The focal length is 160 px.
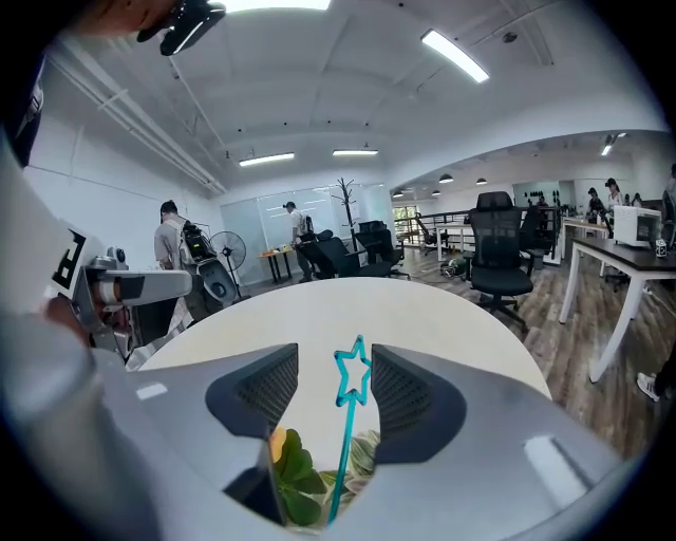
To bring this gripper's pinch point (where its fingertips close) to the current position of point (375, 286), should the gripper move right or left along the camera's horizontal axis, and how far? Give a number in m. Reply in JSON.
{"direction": "right", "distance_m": 0.166}

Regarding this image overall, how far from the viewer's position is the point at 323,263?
7.820 ft

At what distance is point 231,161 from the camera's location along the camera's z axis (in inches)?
128.60

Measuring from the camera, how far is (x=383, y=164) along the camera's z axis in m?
4.822

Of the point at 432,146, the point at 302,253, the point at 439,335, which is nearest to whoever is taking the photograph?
the point at 439,335

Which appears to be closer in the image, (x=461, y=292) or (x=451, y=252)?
(x=461, y=292)

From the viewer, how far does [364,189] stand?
15.834 feet

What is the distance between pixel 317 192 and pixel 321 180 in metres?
0.410

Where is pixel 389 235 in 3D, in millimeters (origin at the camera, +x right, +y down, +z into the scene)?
(670, -424, 2005)

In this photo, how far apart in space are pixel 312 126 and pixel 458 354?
184.52 inches

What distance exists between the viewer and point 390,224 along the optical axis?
209.40 inches

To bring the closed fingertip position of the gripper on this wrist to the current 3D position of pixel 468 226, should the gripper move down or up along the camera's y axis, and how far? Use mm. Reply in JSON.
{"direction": "up", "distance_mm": 733}

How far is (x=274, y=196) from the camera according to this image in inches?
162.76

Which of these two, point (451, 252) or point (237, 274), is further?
point (237, 274)

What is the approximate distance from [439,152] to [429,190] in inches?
89.42

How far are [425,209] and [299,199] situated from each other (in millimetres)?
4367

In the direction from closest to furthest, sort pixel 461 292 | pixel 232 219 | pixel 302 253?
pixel 461 292, pixel 302 253, pixel 232 219

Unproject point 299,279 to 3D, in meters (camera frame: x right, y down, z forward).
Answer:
(-0.950, 0.295, 3.899)

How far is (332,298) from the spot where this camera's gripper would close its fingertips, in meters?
0.533

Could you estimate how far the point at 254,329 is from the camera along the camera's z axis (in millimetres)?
490

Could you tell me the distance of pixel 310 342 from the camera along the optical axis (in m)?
0.413

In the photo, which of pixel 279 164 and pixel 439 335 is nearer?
pixel 439 335

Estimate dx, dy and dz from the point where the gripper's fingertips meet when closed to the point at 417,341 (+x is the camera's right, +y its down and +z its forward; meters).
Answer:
(0.196, 0.123, 0.230)

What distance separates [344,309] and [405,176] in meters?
5.132

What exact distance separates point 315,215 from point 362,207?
1.556 meters

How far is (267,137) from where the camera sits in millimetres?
2905

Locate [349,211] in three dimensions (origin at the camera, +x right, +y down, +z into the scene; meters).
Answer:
(0.168, -0.823, 2.281)
